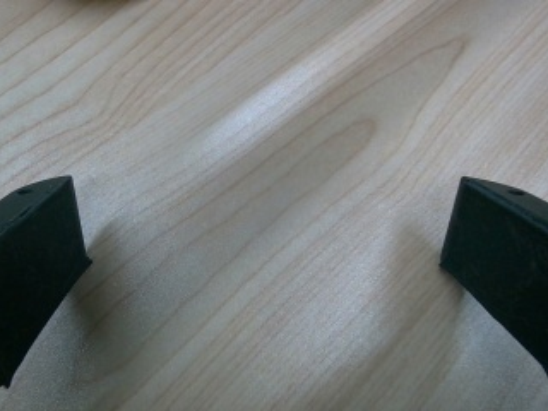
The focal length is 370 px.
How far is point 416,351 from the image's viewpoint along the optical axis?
0.095 meters

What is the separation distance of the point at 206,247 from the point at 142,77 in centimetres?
6.0

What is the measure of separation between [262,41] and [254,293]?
0.276ft

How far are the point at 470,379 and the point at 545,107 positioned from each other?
3.56 inches

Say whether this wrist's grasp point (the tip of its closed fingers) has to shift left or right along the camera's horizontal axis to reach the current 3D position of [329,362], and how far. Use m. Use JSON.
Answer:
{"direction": "right", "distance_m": 0.019}

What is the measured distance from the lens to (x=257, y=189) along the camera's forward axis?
0.106 m

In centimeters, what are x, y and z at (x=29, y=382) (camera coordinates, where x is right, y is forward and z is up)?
(-5.8, 8.3, -4.2)

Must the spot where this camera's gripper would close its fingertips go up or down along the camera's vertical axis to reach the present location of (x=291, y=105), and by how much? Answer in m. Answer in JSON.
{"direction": "up", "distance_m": 0.027}

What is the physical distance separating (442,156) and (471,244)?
0.041 meters

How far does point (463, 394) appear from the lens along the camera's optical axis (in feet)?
0.303

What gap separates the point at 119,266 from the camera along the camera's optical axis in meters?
0.095

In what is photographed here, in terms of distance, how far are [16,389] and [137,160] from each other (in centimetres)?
6.5

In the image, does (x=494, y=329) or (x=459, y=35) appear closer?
(x=494, y=329)

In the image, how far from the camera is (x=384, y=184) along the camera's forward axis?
11.1 cm

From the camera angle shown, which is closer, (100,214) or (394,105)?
(100,214)

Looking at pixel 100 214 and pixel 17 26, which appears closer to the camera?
pixel 100 214

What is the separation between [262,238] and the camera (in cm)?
10.1

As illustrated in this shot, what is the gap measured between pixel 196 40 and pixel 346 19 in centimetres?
5.4

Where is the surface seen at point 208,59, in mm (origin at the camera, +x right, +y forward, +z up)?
(-22, 122, 49)

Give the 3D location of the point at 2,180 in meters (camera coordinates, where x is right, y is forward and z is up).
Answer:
(-0.078, 0.099, 0.007)

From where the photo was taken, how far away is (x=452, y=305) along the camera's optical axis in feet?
0.328

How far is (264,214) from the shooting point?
10.4 centimetres

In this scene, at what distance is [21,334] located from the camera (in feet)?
0.202

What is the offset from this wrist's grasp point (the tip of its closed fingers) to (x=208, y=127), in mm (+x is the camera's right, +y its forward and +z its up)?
(-15, 5, 19)

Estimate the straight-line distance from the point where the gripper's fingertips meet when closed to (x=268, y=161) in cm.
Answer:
0.9
